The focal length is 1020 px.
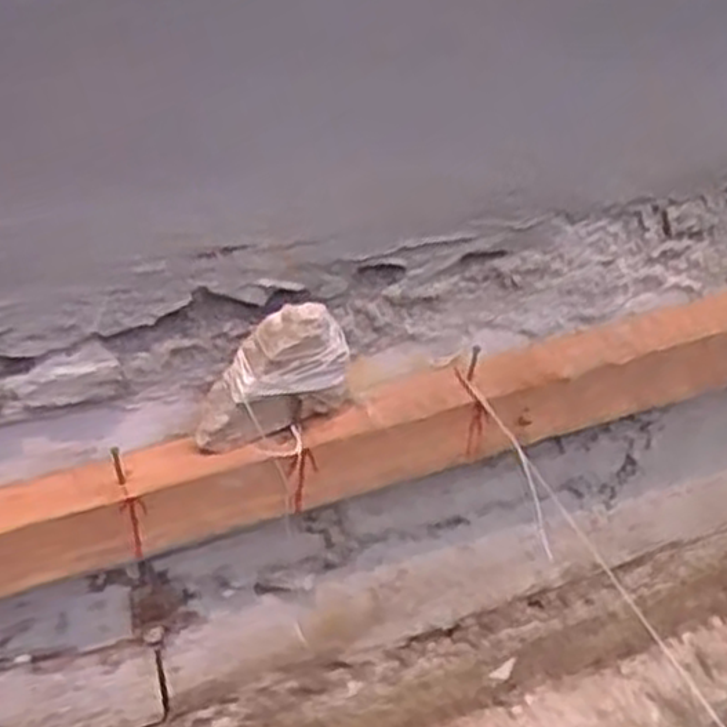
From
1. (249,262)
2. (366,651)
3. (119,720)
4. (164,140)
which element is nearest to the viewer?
(164,140)

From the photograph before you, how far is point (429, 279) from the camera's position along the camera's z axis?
0.565 m

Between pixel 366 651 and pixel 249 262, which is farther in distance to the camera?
pixel 366 651

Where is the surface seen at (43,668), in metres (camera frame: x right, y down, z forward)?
(-0.212, 0.202, 0.642)

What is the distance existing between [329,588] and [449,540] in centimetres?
9.5

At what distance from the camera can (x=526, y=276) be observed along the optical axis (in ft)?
1.966

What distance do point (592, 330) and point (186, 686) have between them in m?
0.379

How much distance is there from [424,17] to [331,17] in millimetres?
43

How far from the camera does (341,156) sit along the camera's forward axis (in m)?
0.491

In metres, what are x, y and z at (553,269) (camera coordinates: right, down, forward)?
(0.105, -0.051, 0.608)

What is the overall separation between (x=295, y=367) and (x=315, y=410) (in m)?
0.045

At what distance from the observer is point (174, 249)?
476mm

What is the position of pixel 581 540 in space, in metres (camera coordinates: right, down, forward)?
(0.172, 0.144, 0.836)

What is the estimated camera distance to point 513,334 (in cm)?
63.0

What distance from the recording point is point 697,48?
535 millimetres

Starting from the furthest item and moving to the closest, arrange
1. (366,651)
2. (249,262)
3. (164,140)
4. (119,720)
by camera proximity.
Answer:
1. (366,651)
2. (119,720)
3. (249,262)
4. (164,140)

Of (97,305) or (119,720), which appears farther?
(119,720)

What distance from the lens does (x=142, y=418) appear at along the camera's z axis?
1.773ft

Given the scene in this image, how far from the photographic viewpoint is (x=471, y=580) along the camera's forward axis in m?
0.801

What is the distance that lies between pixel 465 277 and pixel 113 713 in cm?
40.3

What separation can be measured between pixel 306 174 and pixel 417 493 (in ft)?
0.911

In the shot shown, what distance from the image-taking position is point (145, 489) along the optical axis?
0.537 metres

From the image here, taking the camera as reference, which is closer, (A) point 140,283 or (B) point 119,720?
(A) point 140,283
